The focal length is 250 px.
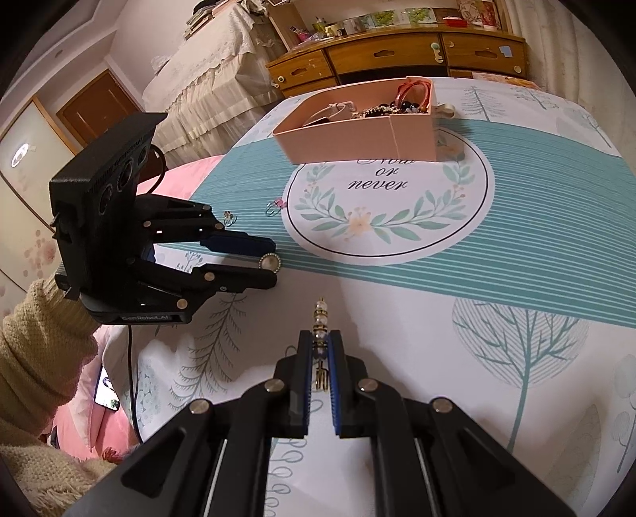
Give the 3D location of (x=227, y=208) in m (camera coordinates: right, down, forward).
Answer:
(-0.114, -0.080, 0.279)

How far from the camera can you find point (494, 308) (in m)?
0.113

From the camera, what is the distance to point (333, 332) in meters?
0.117

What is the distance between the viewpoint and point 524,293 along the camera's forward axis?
0.352ft

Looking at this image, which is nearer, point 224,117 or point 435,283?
point 435,283

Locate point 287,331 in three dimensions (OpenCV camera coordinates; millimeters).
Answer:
(-22, 38, 160)

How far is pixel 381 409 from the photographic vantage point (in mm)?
66

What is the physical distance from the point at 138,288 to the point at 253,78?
1370 mm

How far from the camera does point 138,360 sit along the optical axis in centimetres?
21.3

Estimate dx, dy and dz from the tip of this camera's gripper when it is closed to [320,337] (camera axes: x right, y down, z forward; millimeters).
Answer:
(-1, -3, -3)

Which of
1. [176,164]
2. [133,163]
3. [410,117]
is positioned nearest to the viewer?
[133,163]

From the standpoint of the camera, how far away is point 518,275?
0.374 ft

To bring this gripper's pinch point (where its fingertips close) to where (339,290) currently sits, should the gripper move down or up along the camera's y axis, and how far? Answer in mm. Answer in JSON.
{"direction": "up", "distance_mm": 26}

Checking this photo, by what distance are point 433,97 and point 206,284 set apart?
26.6 cm

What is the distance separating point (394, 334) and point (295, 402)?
79 mm

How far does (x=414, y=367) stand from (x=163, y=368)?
0.221 m

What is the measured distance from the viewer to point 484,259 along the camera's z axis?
0.129m

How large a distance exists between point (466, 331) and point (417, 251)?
0.205 ft

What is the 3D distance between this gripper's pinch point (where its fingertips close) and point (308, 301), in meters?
0.042

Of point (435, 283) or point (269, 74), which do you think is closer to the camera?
point (435, 283)

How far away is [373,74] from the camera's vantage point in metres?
0.766

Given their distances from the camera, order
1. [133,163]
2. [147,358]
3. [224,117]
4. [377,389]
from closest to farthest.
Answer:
1. [377,389]
2. [133,163]
3. [147,358]
4. [224,117]

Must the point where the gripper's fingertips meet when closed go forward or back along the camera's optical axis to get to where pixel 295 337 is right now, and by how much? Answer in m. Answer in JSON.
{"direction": "forward", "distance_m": 0.026}

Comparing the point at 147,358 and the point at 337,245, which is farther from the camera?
the point at 147,358

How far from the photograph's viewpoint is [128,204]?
0.429ft

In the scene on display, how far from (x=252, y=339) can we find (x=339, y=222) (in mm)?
113

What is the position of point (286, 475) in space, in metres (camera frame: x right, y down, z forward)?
(-0.020, 0.121, 0.108)
